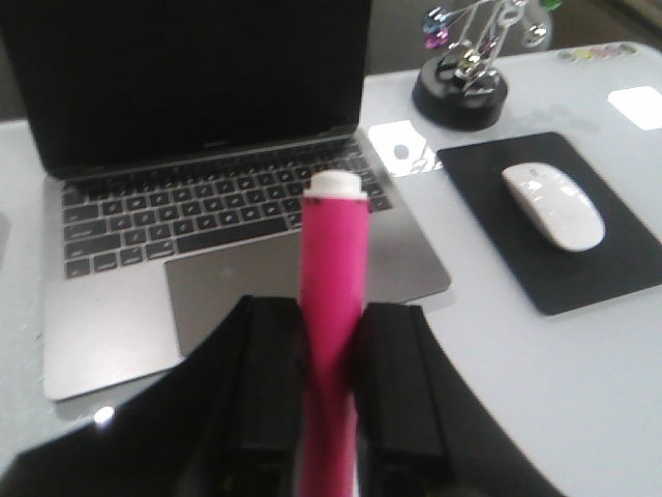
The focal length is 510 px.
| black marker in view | 0 |
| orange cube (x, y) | Not in this picture |
